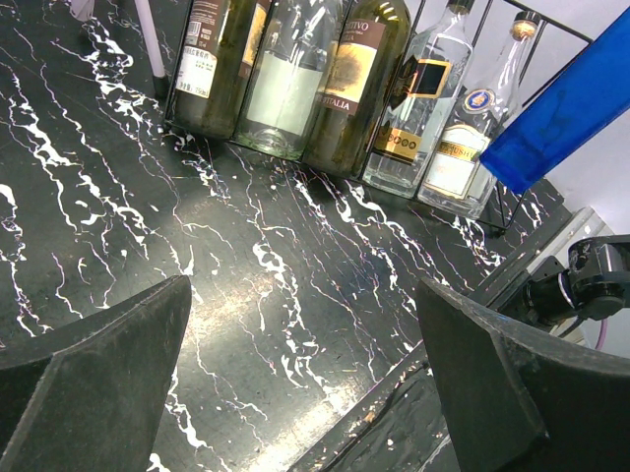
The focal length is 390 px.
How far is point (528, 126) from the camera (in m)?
0.371
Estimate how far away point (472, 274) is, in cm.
53.9
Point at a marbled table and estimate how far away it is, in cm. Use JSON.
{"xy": [296, 256], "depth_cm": 44.9}
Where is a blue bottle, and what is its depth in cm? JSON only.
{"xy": [576, 103], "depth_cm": 33.6}
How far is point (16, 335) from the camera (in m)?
0.318
